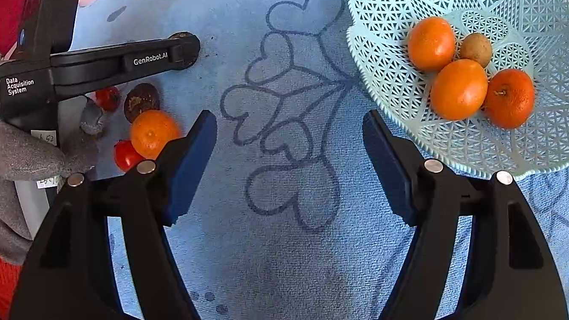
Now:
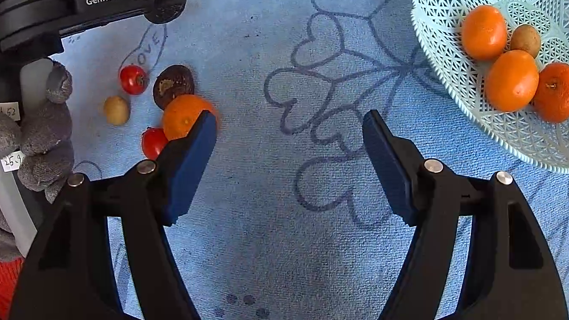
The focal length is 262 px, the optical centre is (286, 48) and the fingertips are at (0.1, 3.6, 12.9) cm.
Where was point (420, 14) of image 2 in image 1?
[360, 30]
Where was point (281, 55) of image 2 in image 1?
[237, 73]
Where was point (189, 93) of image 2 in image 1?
[154, 108]
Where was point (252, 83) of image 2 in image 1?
[210, 98]
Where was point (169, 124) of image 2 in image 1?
[136, 137]
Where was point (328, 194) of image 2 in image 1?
[275, 200]
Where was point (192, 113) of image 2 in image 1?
[155, 126]
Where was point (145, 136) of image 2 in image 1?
[117, 148]
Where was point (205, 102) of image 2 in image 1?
[168, 117]
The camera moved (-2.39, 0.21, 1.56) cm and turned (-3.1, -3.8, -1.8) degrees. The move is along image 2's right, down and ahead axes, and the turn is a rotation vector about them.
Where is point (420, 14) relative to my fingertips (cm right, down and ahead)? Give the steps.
Same point in image 1: (360, 30)
Lens distortion: too large to triangulate
Depth ≈ 15.0 cm
Right of the camera ≈ 8.5 cm
Down from the camera ≈ -2.2 cm
From the fingertips = (right, down, depth) - fingertips = (8.5, -2.2, 15.0) - (0.1, 3.6, 12.9) = (8.4, -5.8, 2.1) cm
If I closed now, would that point be between the fingertips? no
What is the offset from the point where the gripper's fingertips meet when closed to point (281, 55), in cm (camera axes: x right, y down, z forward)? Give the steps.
Same point in image 1: (237, 73)
Lens distortion: small
Corrected for the turn = (237, 73) rotated by (3.1, 3.8, 1.8) degrees = (254, 57)
Disparity in x = 254 - 281 = -27 px
Pixels from centre = 254 - 286 = -32 px
Depth = (focal length * move right - pixels from centre * move ahead) / disparity = (262 * (-2.39) - (-32) * 1.56) / (-27) = (-626.18 - (-49.92)) / (-27) = -576.26 / (-27) = 21.3 cm
Right of the camera = (x - centre x) * depth / focal length = (281 - 286) * 21.3 / 262 = -0.4 cm
Down from the camera = (y - centre y) * depth / focal length = (55 - 48) * 21.3 / 262 = 0.6 cm
From the fingertips = (right, down, depth) - fingertips = (-0.4, 0.6, 21.3) - (0.1, 3.6, 12.9) = (-0.5, -3.0, 8.4) cm
If I closed now, would that point be between the fingertips? no
